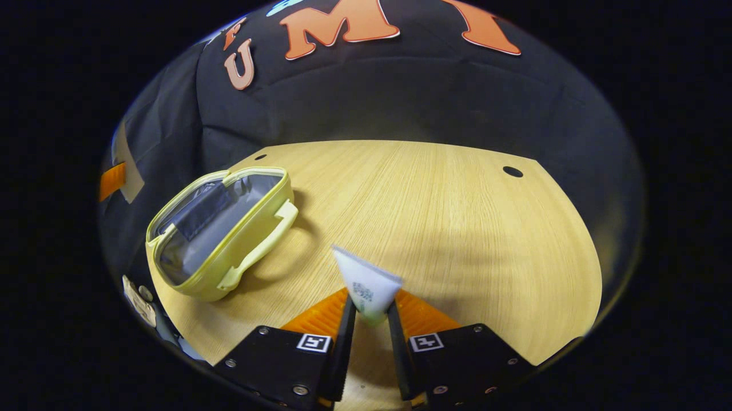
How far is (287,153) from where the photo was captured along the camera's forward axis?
557mm

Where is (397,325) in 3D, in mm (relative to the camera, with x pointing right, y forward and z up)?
(17, 86, -75)

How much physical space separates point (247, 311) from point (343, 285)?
13.3cm

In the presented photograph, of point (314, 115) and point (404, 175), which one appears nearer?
point (404, 175)

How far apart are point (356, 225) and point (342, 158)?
262 mm

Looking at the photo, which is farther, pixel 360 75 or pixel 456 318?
pixel 360 75

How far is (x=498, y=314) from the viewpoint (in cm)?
12.5

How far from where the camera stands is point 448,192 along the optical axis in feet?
0.951

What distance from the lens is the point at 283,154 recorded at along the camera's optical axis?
1.850 ft

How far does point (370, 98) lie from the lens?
410 millimetres

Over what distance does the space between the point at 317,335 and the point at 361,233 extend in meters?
0.182

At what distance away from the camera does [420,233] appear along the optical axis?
231 mm

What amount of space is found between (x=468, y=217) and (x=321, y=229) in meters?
0.217

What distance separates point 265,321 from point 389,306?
6.09 inches

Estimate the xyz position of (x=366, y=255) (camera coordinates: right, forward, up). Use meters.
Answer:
(-0.002, 0.216, -0.060)

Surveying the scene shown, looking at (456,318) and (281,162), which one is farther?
(281,162)

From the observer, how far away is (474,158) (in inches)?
14.89

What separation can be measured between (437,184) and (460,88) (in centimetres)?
29.6

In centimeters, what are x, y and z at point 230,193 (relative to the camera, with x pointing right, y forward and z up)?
(-30.1, 31.7, 4.5)

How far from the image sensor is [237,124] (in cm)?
61.4

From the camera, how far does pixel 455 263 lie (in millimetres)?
188

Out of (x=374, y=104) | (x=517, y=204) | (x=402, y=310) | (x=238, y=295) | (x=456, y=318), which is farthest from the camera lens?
(x=374, y=104)

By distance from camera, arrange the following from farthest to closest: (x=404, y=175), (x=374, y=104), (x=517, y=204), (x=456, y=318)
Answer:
(x=374, y=104)
(x=404, y=175)
(x=517, y=204)
(x=456, y=318)
